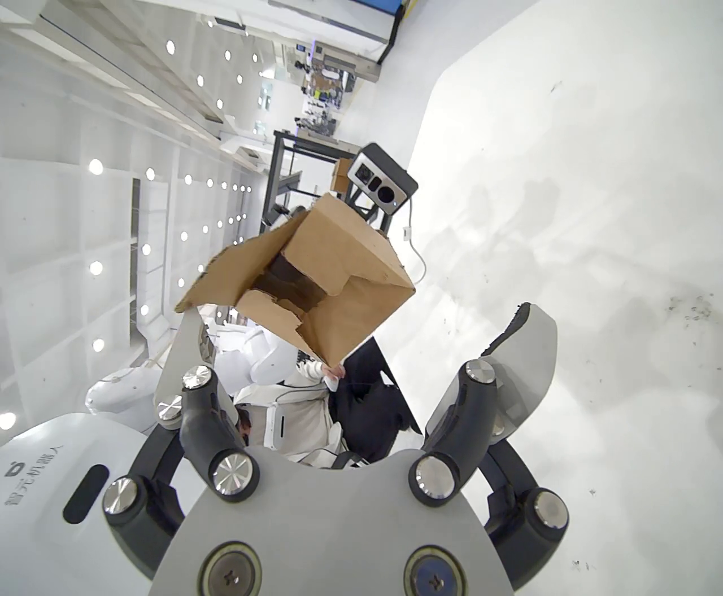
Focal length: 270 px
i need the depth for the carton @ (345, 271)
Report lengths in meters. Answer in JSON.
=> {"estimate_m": 0.16}
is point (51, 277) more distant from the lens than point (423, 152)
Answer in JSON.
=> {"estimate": true}
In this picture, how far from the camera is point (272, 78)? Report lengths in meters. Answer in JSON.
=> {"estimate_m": 5.01}
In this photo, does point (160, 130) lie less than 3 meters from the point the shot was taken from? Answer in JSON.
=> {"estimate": false}
